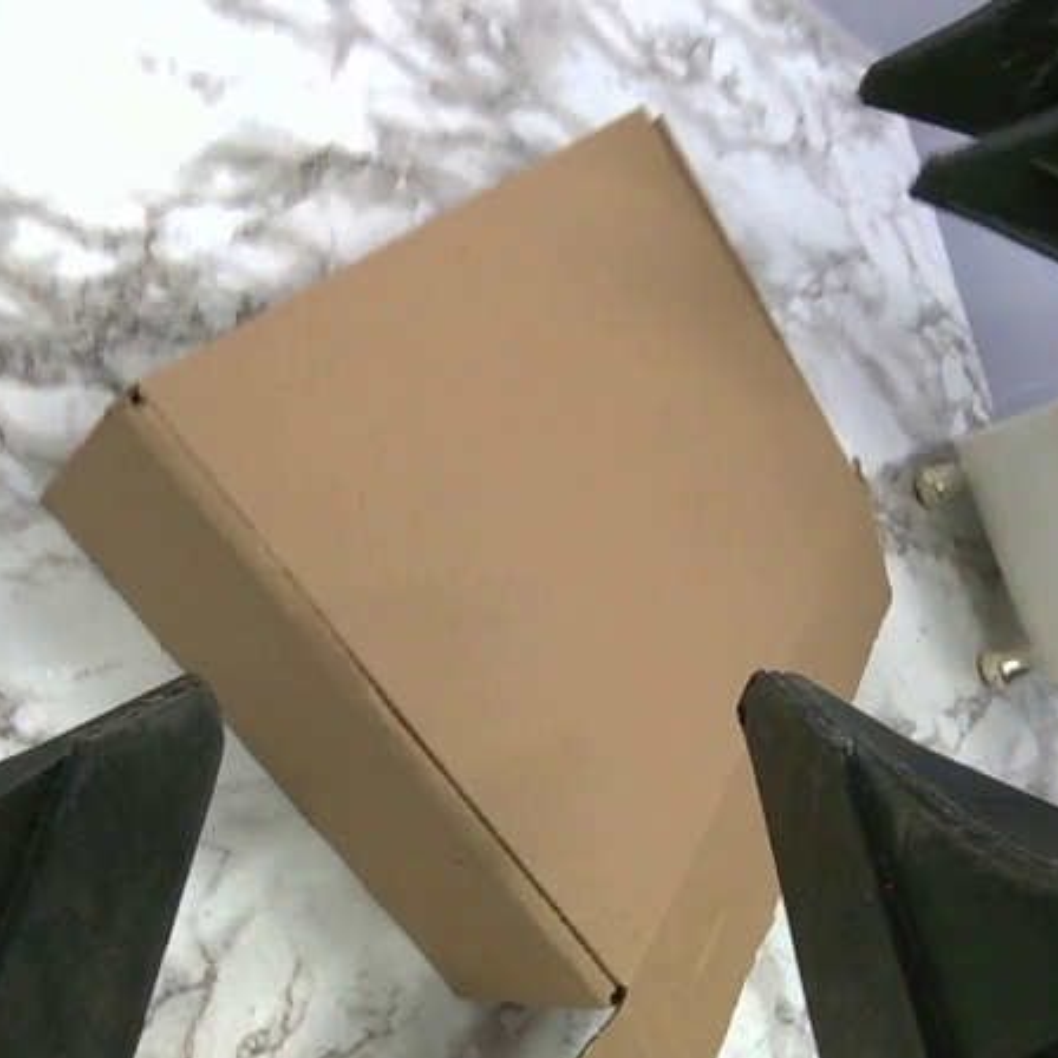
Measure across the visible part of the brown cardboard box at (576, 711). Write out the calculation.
Actual size ≈ 23.3 cm
Opposite edges: (335, 277), (735, 998)
Apparent size = √((735 − 335)² + (998 − 277)²) = 825 px
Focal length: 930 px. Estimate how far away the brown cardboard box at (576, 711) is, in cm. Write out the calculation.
Depth = focal length × actual size / apparent size = 930 × 23.3 / 825 = 26.3 cm
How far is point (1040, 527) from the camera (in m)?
0.54
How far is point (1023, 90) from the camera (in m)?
0.36
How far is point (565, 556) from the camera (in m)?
0.26
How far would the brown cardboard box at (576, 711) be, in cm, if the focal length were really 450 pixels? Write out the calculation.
Depth = focal length × actual size / apparent size = 450 × 23.3 / 825 = 12.7 cm
